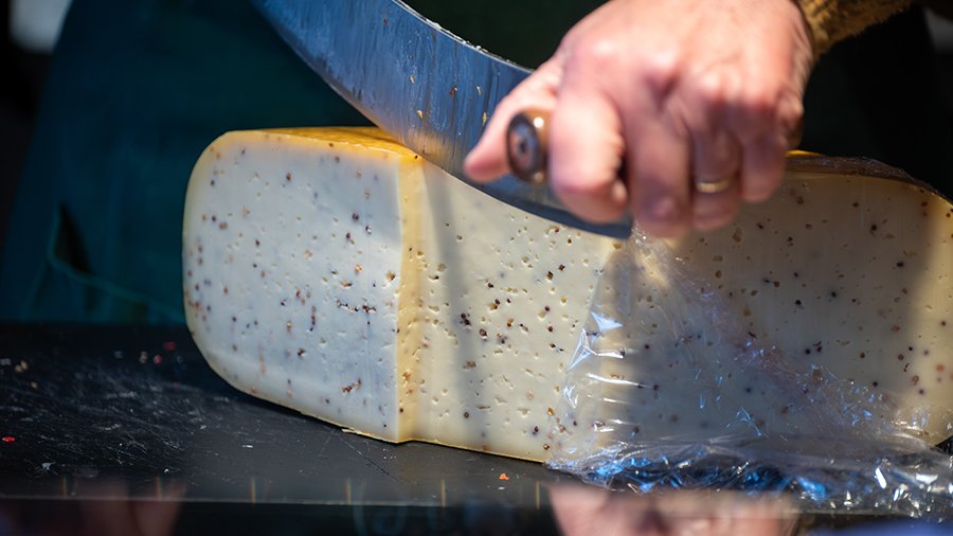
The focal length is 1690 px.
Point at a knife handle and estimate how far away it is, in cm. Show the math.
Location: (528, 145)
Edge pixels: (528, 182), (529, 109)
Size in pixels = √((529 − 528)² + (182 − 109)²) = 73 px
Physical size ≈ 2.7 cm
Depth = focal length × physical size / size in pixels = 1690 × 2.7 / 73 = 62.5 cm
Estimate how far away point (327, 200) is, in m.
0.846
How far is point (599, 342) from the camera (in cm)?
78.4
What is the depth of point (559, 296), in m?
0.795
